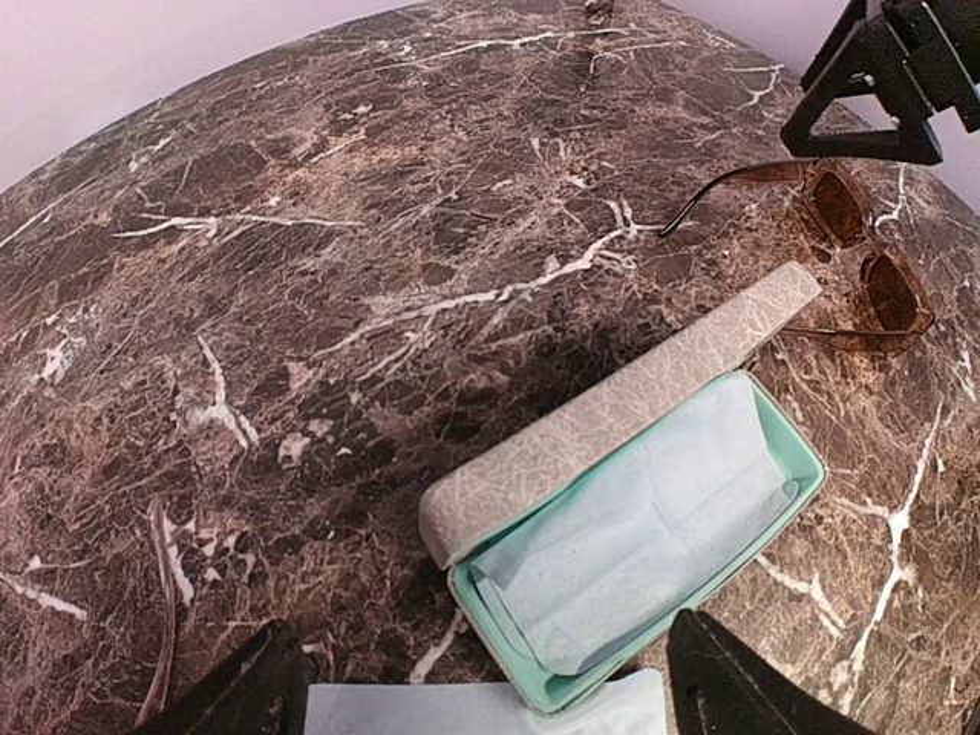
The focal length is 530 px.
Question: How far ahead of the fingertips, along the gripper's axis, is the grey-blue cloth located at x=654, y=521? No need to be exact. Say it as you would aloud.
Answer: nine centimetres

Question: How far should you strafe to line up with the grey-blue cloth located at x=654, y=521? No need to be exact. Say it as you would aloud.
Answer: right by seven centimetres

